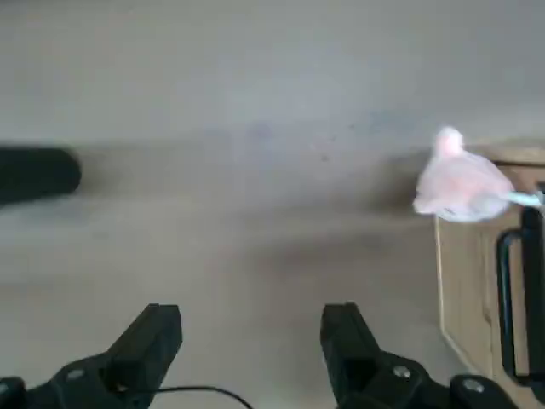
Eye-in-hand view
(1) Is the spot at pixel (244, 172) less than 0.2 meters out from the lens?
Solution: no
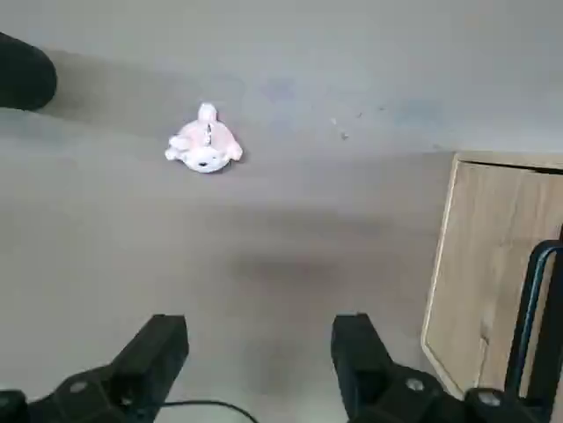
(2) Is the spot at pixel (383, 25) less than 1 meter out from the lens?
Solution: yes
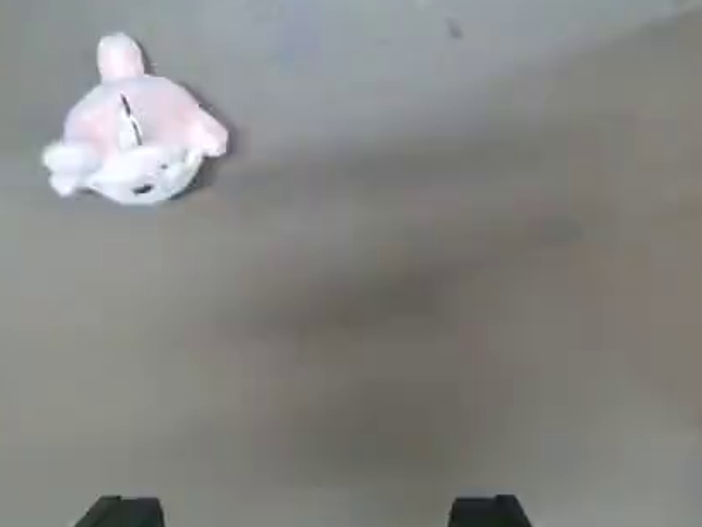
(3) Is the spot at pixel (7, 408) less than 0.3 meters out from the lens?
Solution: no
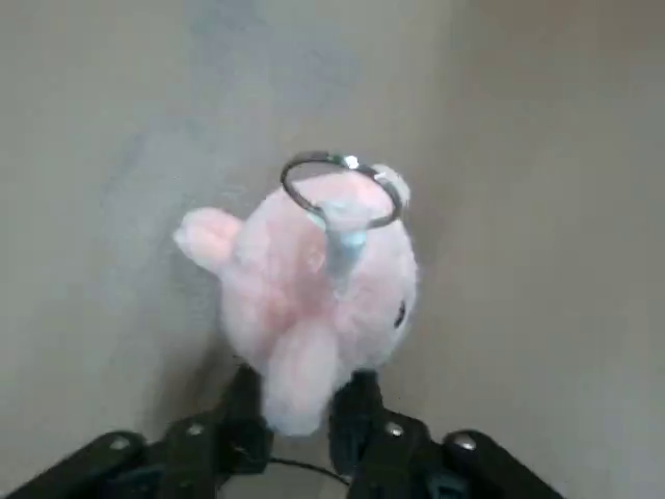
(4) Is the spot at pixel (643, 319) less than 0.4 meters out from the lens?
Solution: yes
